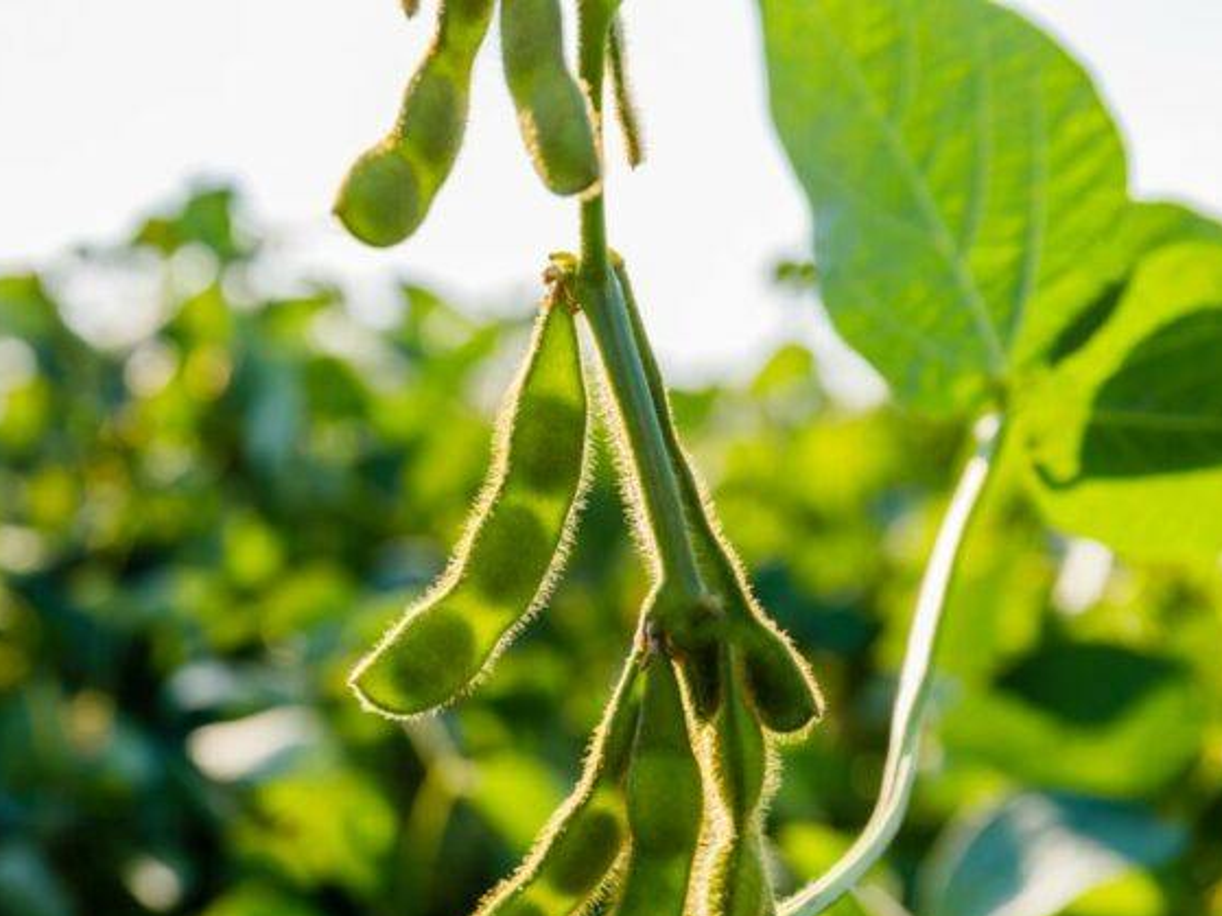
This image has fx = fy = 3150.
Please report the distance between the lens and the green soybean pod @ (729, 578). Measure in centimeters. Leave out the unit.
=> 31.9
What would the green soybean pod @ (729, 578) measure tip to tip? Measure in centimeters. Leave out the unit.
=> 5.0
